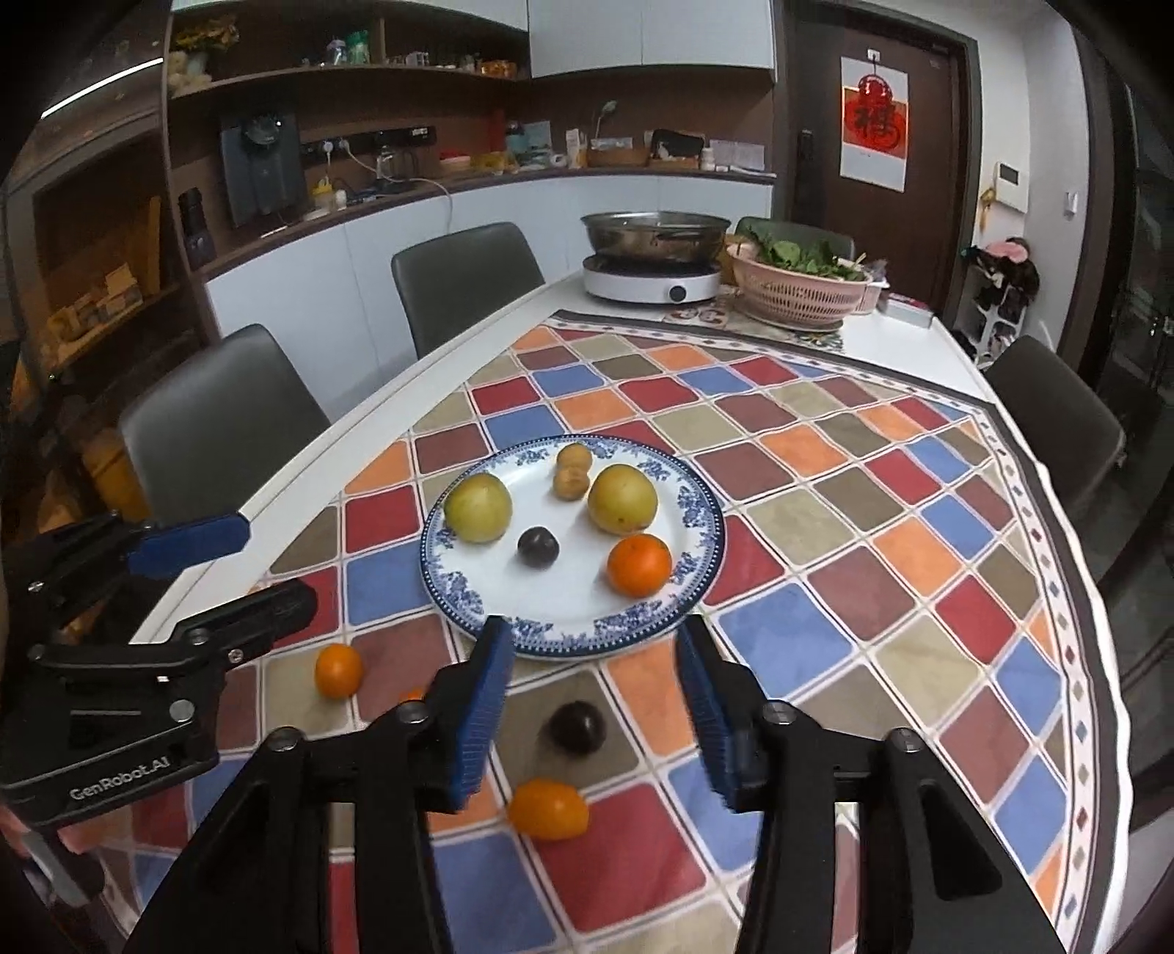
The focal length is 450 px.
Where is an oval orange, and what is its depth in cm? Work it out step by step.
Position in the image: (637, 561)
Endpoints: (615, 588), (662, 541)
Size in pixels = sqrt((662 - 615)**2 + (588 - 541)**2) = 66 px
True size ~ 4.1 cm
Distance from the camera = focal length * true size / size in pixels = 450 * 4.1 / 66 = 28.0 cm
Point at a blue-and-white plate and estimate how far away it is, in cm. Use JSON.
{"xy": [564, 610], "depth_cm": 27.9}
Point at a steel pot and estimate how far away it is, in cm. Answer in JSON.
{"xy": [629, 236], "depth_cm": 63.4}
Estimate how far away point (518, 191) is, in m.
1.35
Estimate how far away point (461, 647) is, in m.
0.26
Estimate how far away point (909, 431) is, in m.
0.42
